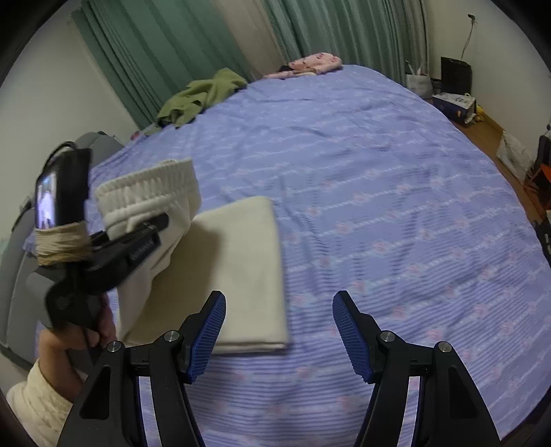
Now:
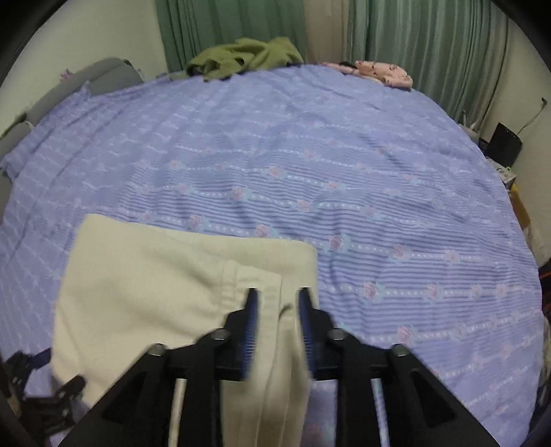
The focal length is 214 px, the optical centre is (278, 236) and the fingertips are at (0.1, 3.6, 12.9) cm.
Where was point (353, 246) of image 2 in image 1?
[294, 191]
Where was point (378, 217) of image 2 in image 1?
[308, 171]
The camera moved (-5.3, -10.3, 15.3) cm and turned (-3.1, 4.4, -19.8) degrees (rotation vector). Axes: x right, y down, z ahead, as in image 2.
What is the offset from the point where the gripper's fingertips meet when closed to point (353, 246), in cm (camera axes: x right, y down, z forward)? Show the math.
Match in image 1: (294, 191)
Lens distortion: small
Without the rotation = (294, 191) rotated by (3.1, -4.4, 19.8) degrees = (294, 185)
Shift in y = 185 - 246 = -61 px
Pixels from centre = 185 - 236 = -51 px
Depth = (focal length * move down - pixels from centre * move ahead) / shift = (214 * (-10.3) - (-51) * 15.3) / (-61) = (-2204.2 - (-780.3)) / (-61) = -1423.9 / (-61) = 23.3 cm
Right of the camera ≈ 8.6 cm
Down from the camera ≈ 1.1 cm
Offset = (right, down, depth) - fingertips = (8.6, 1.1, 23.3) - (0.1, 3.6, 12.9) = (8.5, -2.5, 10.4) cm
If I closed now, would that point be between the fingertips? no
